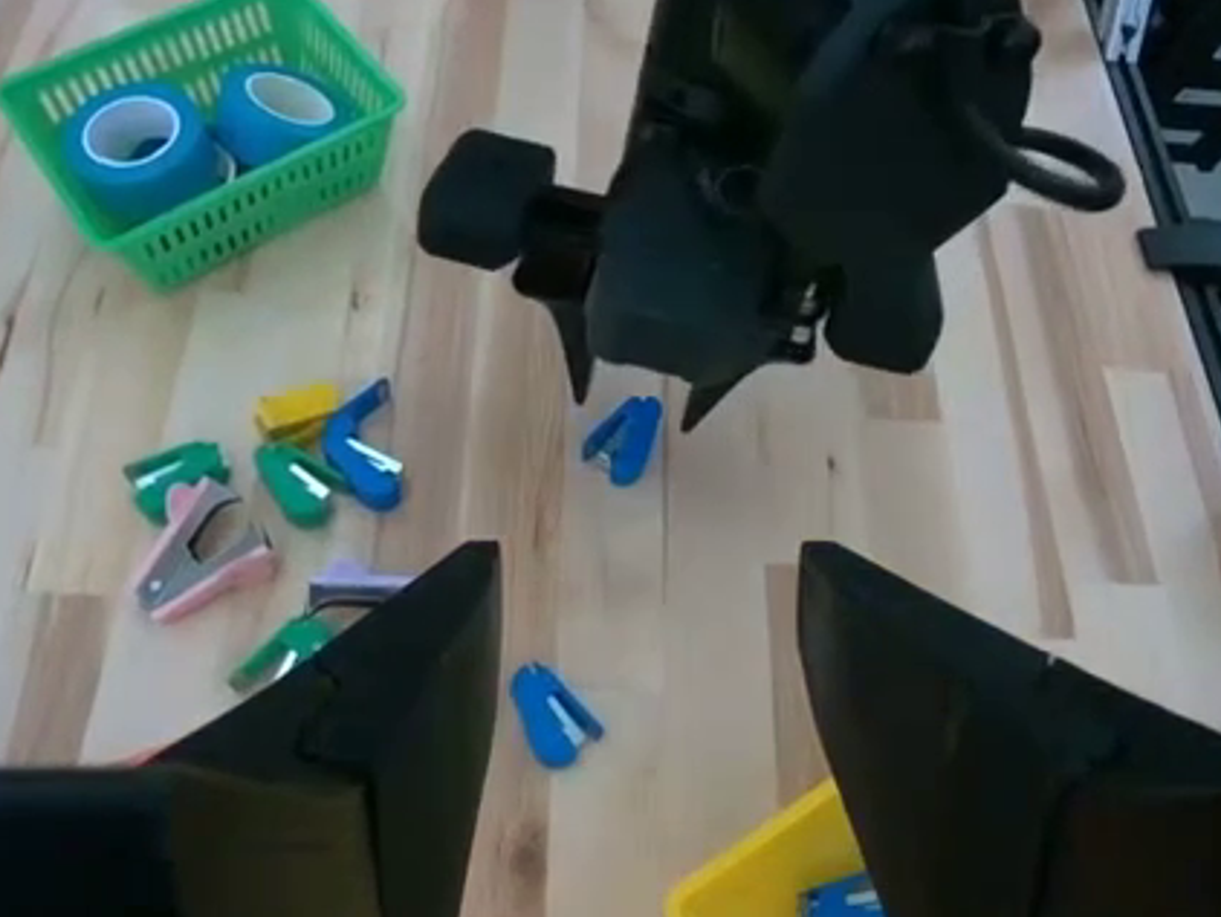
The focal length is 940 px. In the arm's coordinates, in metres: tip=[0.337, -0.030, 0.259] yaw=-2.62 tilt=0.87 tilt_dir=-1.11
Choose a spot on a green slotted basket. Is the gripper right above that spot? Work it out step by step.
Green slotted basket: pixel (299, 183)
Spot straight below the gripper: (554, 837)
Error right in the image ≈ -0.122 m
Error up in the image ≈ 0.272 m
Image right, in the arm's axes = (cos(yaw), sin(yaw)) = (cos(-2.62), sin(-2.62)) = (-0.867, -0.498)
Image up, in the arm's axes = (-sin(yaw), cos(yaw)) = (0.498, -0.867)
Move = error right · image right + error up · image up = -0.122 · (-0.867, -0.498) + 0.272 · (0.498, -0.867) = (0.241, -0.175) m
Target = tip + move = (0.337, -0.030) + (0.241, -0.175) = (0.578, -0.205) m
Length of the move = √(0.241² + (-0.175)²) = 0.298 m
Lined up (within 0.02 m)? 0.298 ≥ 0.02, so no
